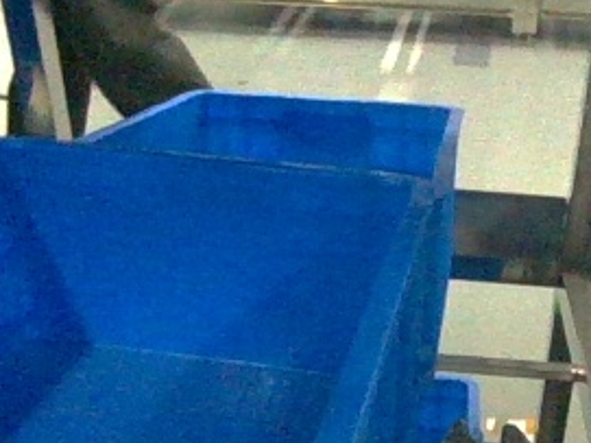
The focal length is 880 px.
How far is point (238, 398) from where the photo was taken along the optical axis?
632mm

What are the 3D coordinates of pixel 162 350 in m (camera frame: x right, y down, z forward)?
(-0.101, 0.099, 0.684)

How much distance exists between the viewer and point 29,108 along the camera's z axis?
1.120 metres

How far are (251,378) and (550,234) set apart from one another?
1.631ft

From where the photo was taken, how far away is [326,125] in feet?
3.454

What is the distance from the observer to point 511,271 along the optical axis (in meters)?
1.017

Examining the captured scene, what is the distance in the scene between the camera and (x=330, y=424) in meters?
0.334

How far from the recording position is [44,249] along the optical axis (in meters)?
0.676

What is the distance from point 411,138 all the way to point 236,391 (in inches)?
19.17

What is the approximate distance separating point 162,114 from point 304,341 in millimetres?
399

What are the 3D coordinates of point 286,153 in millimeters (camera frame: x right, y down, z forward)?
(-9, -80, 1065)

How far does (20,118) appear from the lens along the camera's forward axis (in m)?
1.136

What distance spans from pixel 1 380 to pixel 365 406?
0.388 metres

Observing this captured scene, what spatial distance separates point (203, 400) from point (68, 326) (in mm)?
134

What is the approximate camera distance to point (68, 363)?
673mm

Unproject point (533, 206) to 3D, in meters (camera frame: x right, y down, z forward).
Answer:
(0.279, -0.017, 1.012)

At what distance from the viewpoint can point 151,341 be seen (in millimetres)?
684
